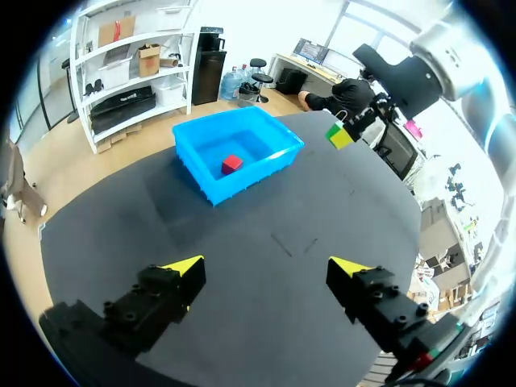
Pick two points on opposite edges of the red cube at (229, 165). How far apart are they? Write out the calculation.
Real size ≈ 4.2 cm
Edge pixels: (223, 173), (238, 157)
Size in the image = √((238 - 223)² + (173 - 157)²) = 22 px
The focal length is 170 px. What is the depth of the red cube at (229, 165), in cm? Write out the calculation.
Distance from the camera = focal length · real size / size in the image = 170 · 4.2 / 22 = 32.5 cm
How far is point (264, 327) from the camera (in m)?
0.19
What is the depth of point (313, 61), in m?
2.06
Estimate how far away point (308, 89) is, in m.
2.51
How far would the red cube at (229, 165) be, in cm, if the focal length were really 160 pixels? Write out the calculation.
Distance from the camera = focal length · real size / size in the image = 160 · 4.2 / 22 = 30.5 cm
